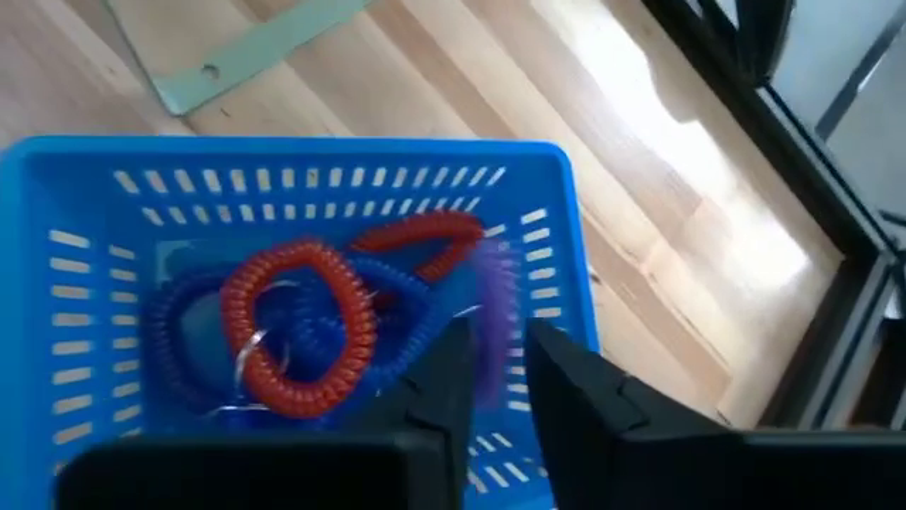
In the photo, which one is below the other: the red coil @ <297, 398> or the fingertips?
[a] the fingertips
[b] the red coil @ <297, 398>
b
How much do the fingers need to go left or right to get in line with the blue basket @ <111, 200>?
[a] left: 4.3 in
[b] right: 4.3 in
a
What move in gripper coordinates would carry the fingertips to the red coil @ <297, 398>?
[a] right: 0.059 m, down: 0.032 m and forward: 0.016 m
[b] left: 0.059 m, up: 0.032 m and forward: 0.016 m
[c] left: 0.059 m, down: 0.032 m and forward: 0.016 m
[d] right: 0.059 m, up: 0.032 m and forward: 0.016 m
c
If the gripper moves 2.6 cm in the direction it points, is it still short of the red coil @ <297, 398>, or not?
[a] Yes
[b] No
b
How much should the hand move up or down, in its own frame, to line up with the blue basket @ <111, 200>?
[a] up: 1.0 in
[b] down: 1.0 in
a
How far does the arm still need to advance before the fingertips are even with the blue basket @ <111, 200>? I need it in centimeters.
2.9 cm
